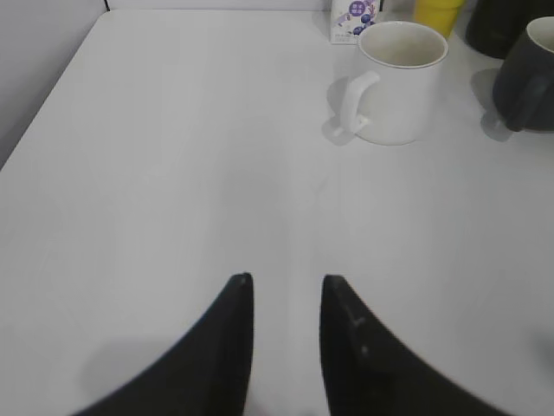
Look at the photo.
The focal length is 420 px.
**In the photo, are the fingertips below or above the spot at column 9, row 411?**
In the photo, the fingertips are above the spot at column 9, row 411.

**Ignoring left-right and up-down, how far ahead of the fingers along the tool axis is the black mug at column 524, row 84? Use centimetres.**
31.1 cm from the fingertips.

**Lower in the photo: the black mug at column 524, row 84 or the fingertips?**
In the photo, the fingertips appear lower than the black mug at column 524, row 84.

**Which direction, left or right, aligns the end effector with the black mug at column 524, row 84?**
I'd say right.

